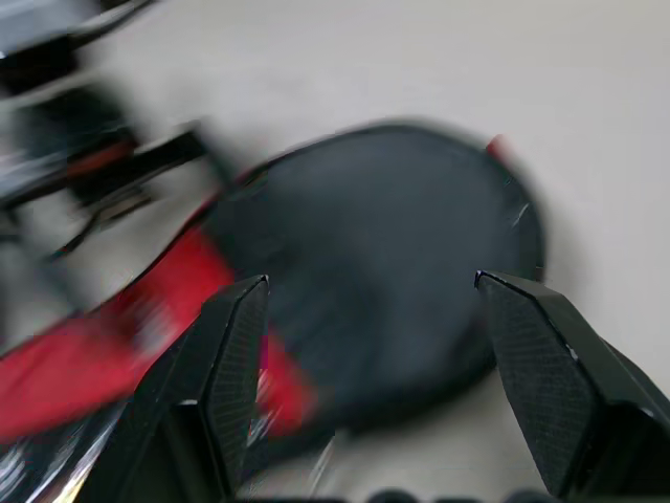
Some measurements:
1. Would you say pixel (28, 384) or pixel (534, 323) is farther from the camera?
Pixel (28, 384)
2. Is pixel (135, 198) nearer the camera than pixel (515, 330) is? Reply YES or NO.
NO
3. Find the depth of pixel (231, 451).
Approx. 69 millimetres
